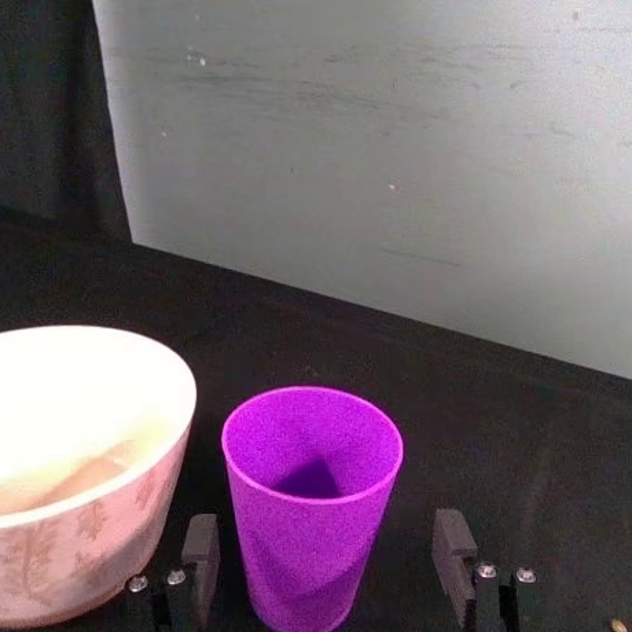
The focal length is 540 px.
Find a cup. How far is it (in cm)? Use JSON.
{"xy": [312, 502], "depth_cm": 16.3}
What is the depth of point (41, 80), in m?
0.814
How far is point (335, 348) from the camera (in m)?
0.413
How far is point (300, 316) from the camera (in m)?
0.458
